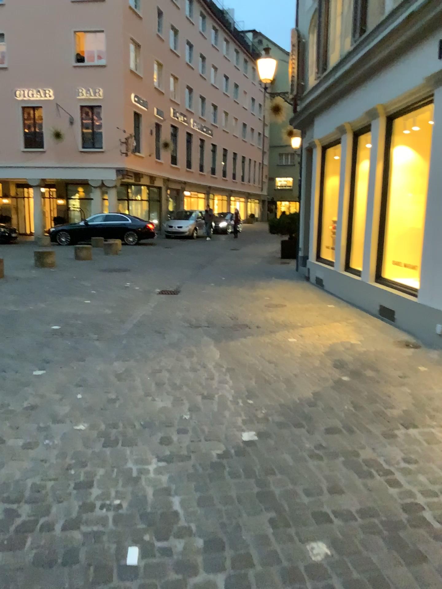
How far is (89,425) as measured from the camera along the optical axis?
3049 mm

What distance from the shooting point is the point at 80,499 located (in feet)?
7.41

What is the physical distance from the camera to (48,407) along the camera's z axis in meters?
3.34

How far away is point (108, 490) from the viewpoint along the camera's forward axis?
2332 mm

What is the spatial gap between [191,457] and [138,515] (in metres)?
0.55

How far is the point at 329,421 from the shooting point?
3.10 meters

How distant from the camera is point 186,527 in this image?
2.06 meters

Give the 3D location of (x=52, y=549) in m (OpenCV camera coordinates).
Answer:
(-0.65, 1.03, 1.91)

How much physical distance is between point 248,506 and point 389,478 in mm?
748

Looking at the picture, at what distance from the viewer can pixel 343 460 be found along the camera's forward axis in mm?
2604

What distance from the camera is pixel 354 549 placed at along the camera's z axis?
191cm

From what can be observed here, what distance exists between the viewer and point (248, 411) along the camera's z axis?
10.7ft

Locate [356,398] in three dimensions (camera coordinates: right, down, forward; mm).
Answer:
(977, 787, 3477)

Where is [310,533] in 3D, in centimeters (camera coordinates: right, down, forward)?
(38, 102, 201)

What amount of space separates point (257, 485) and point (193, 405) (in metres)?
1.08
